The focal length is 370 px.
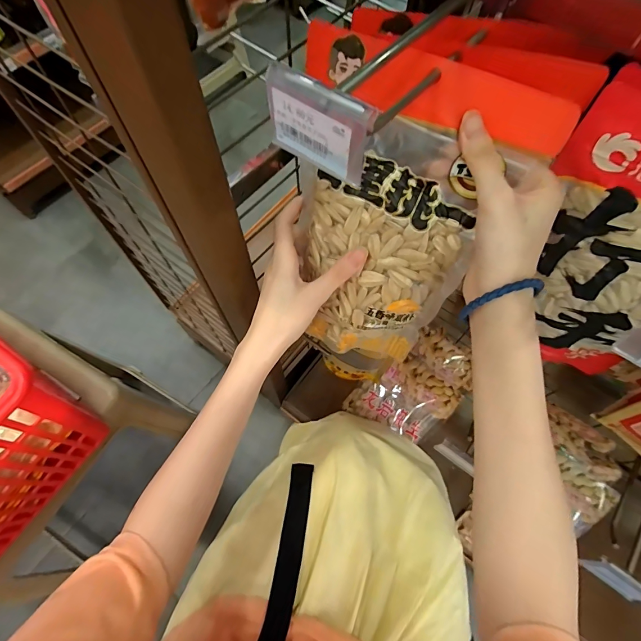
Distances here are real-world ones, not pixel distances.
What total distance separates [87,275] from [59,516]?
2.034 feet

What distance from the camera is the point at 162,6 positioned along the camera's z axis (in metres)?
0.164

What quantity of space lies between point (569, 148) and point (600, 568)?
14.01 inches

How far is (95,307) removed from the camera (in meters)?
1.011

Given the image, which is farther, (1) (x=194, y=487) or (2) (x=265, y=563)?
(2) (x=265, y=563)

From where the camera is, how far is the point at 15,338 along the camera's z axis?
0.512 m

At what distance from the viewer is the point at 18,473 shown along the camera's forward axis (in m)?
0.344

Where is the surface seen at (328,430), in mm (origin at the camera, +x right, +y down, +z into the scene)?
(12, 170, 570)

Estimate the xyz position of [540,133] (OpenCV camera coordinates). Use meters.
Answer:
(0.134, -0.113, 0.223)

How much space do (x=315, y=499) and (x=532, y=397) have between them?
35.8 cm

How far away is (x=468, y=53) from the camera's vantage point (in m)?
0.239

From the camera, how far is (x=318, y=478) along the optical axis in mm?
514

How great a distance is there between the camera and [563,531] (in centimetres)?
23.5

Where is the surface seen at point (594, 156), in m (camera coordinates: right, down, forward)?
(0.177, -0.106, 0.238)

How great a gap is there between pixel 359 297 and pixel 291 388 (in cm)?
51.4

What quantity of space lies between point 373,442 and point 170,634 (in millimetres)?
371

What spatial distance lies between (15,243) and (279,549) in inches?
47.04

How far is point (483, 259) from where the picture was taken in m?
0.236

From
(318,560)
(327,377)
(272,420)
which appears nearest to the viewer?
(318,560)

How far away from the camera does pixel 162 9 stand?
164mm

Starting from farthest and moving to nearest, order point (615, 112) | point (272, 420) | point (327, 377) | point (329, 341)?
point (272, 420)
point (327, 377)
point (329, 341)
point (615, 112)

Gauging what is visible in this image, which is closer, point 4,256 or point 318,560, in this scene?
point 318,560

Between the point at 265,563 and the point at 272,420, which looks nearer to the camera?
the point at 265,563
